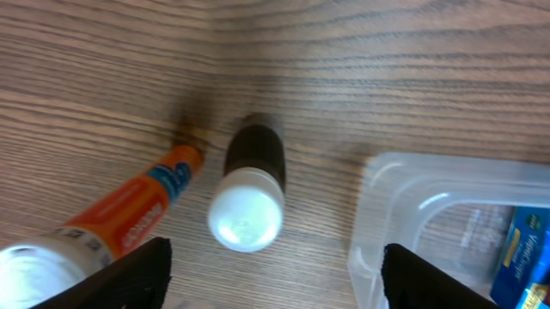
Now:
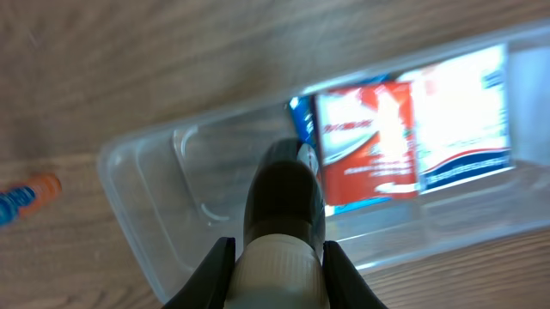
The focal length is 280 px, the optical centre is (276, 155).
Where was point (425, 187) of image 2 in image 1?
out of view
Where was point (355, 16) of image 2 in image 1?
out of view
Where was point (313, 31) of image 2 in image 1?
out of view
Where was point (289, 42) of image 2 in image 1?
out of view
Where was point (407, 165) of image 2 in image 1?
out of view
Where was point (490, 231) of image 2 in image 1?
out of view
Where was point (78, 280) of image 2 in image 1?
hidden
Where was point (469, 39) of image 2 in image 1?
out of view
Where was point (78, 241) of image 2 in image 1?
[187, 237]
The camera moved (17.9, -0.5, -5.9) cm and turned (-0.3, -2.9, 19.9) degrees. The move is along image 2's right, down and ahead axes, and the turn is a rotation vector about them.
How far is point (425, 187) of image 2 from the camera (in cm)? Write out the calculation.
In image 1: out of view, so can't triangulate
Depth by eye ≈ 24.3 cm
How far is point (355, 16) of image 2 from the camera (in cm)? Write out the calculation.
In image 1: out of view, so can't triangulate
Depth by eye ≈ 24.4 cm
